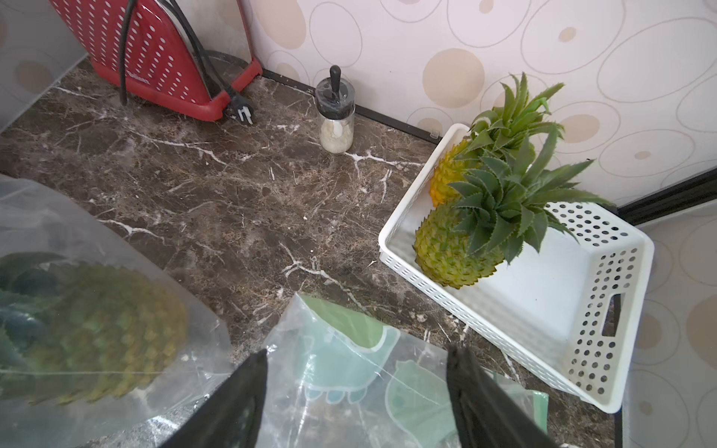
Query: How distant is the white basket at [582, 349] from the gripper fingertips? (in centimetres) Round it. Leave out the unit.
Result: 44
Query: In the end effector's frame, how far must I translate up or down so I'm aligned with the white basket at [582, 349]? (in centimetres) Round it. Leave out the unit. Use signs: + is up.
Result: -23
